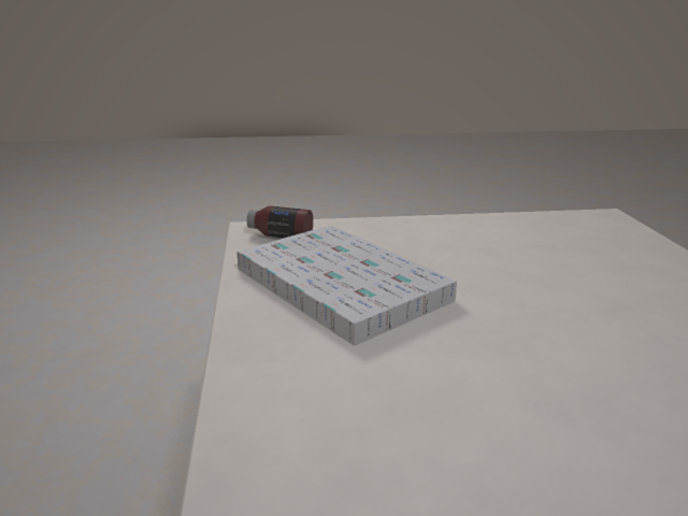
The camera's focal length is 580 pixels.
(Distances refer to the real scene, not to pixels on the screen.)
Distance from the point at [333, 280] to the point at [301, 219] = 19.5 centimetres
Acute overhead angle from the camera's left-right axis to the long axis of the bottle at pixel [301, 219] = 16 deg
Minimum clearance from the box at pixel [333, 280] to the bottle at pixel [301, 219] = 1.6 centimetres
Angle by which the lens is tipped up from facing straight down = 66 deg
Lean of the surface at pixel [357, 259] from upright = 90 deg
